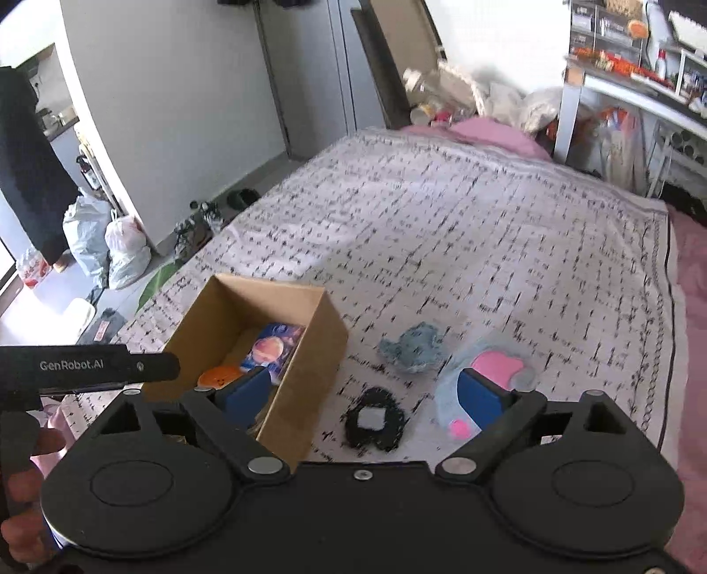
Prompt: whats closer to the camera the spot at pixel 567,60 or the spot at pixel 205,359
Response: The spot at pixel 205,359, it seems.

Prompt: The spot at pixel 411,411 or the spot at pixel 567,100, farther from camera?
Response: The spot at pixel 567,100 is the farther one.

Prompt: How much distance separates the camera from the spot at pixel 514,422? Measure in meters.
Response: Somewhere near 0.070m.

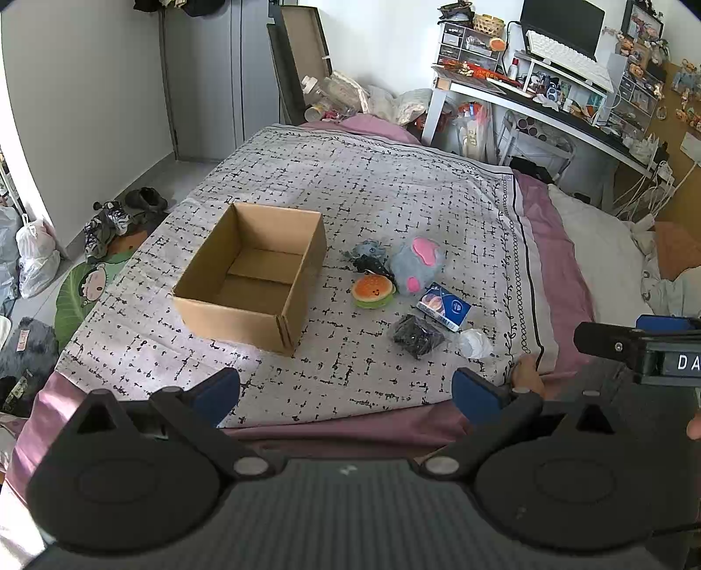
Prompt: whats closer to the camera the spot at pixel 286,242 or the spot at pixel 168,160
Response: The spot at pixel 286,242, it seems.

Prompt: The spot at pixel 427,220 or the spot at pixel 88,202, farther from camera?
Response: The spot at pixel 88,202 is the farther one.

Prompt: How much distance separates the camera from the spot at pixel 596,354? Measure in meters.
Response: Somewhere near 0.141m.

